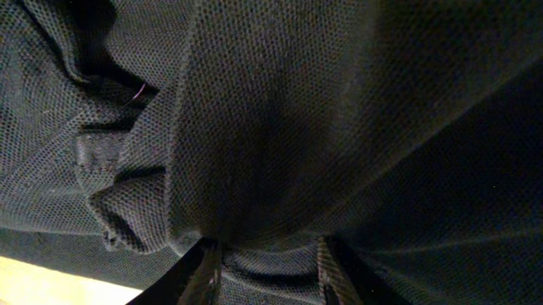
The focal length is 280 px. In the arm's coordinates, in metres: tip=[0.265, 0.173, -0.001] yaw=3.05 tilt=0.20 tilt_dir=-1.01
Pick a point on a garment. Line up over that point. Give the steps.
Garment: at (331, 118)
Going straight down, the gripper lands at: (268, 252)
Error right in the image ≈ 0.018 m
Error up in the image ≈ 0.049 m
Image right, in the arm's axes = (cos(yaw), sin(yaw)) = (cos(3.05), sin(3.05)) = (-0.996, 0.091)
Image up, in the arm's axes = (-sin(yaw), cos(yaw)) = (-0.091, -0.996)
Move = error right × image right + error up × image up = 0.018 × (-0.996, 0.091) + 0.049 × (-0.091, -0.996) = (-0.022, -0.047) m
New position = tip + move = (0.265, 0.173) + (-0.022, -0.047) = (0.243, 0.126) m
Distance to move = √((-0.022)² + (-0.047)²) = 0.052 m
Lined up already (within 0.02 m)? 0.052 ≥ 0.02, so no
